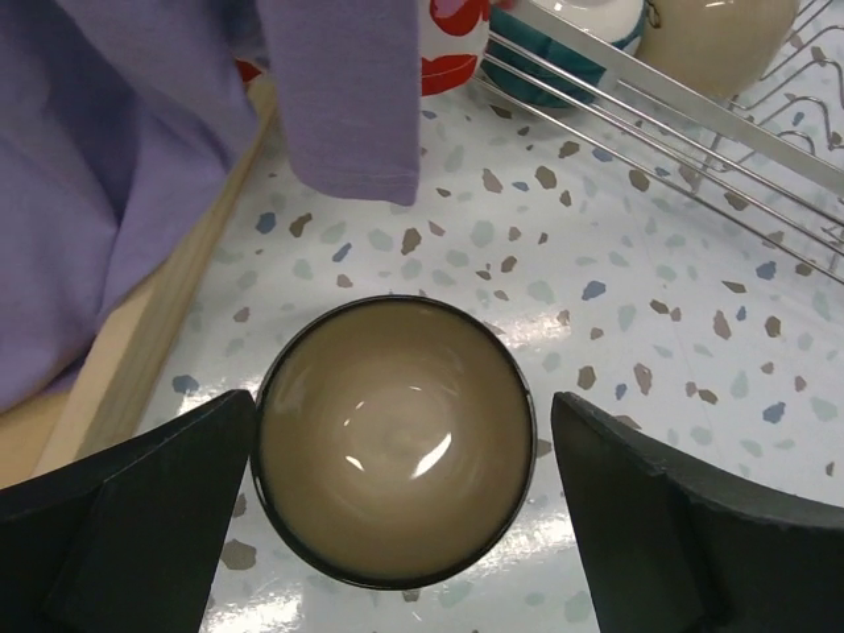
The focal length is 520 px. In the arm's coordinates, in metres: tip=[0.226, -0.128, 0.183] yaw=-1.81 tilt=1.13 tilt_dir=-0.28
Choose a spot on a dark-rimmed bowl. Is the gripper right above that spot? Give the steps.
Dark-rimmed bowl: at (396, 435)
Where the gripper would land: (390, 434)
Error right in the image: about 0.003 m
Error up in the image: about -0.001 m
Image right, in the arm's axes = (cos(yaw), sin(yaw)) = (cos(-1.81), sin(-1.81)) = (-0.237, -0.972)
Image up, in the arm's axes = (-sin(yaw), cos(yaw)) = (0.972, -0.237)
Move = error right * image right + error up * image up = 0.003 * (-0.237, -0.972) + (-0.001) * (0.972, -0.237) = (-0.002, -0.003) m
New position = tip + move = (0.226, -0.128) + (-0.002, -0.003) = (0.224, -0.131) m
Length of the move = sqrt((-0.002)^2 + (-0.003)^2) = 0.004 m
Lined up (within 0.02 m)? 0.004 < 0.02, so yes
